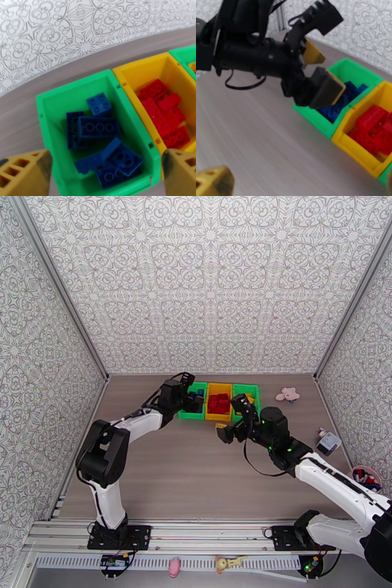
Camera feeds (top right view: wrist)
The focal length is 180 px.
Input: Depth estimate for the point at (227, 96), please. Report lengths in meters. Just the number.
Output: 0.503
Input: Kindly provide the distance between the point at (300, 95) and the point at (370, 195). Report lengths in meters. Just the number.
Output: 0.229
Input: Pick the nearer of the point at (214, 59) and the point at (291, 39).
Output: point at (214, 59)
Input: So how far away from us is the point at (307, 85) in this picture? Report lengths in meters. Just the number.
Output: 0.248
